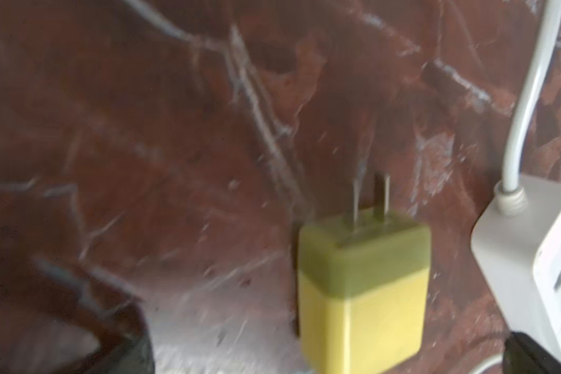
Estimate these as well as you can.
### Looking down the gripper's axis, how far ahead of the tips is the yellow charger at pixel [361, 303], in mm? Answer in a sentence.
Along where the gripper points, the separation between its tips and the yellow charger at pixel [361, 303] is 12 millimeters.

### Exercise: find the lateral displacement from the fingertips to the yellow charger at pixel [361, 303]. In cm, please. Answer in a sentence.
In the left-right direction, the yellow charger at pixel [361, 303] is displaced from the claw by 1.0 centimeters right.

